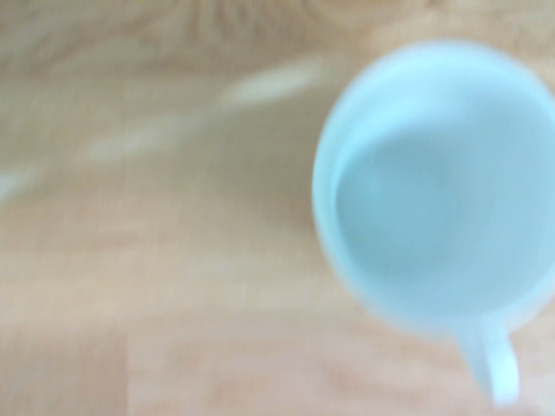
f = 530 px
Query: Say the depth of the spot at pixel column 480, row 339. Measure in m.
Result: 0.234 m.
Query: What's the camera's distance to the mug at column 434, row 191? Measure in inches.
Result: 9.3 in.
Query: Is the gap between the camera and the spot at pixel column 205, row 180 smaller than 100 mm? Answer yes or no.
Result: No.
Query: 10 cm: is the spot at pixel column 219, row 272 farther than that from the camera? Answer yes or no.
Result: Yes.
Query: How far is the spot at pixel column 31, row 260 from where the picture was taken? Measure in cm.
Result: 23.6 cm.
